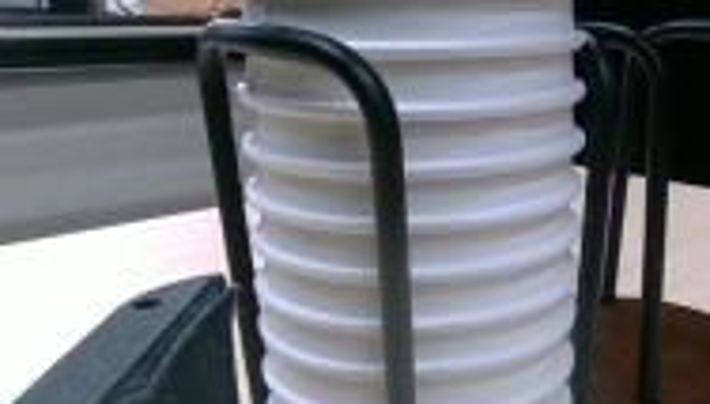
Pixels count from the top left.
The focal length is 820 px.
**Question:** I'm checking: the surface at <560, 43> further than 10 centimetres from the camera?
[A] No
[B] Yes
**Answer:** B

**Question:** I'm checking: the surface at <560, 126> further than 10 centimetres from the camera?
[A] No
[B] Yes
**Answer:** B

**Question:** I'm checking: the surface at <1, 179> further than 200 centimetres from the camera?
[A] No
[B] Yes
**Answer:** A

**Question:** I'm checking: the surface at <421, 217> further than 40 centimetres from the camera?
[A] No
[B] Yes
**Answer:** A

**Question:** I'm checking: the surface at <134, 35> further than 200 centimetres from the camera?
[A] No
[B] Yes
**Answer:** A

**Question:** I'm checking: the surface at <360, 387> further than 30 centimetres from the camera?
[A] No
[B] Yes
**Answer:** A

